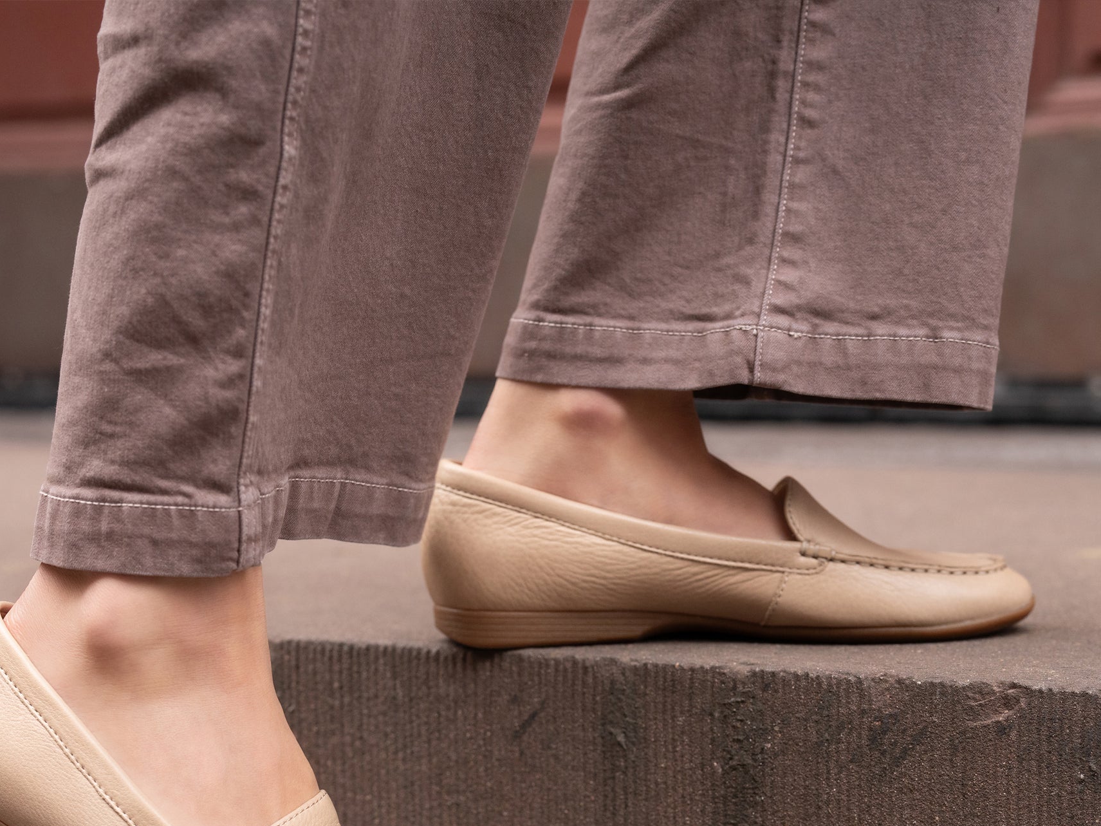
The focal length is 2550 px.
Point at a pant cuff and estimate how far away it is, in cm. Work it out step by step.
Position in the image: (752, 360)
Endpoints: (505, 349), (991, 372)
Apparent span = √((991 − 505)² + (372 − 349)²) = 487 px
Physical span ≈ 20.2 cm
Distance = focal length × physical span ÷ apparent span = 2550 × 20.2 ÷ 487 = 105.8 cm
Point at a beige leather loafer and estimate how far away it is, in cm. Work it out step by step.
Position in the image: (684, 574)
Endpoints: (421, 553), (1029, 600)
Apparent span = √((1029 − 421)² + (600 − 553)²) = 610 px
Physical span ≈ 25.5 cm
Distance = focal length × physical span ÷ apparent span = 2550 × 25.5 ÷ 610 = 106.6 cm
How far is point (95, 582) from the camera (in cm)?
92.9
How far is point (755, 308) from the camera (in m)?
1.052
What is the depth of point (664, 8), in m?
1.051
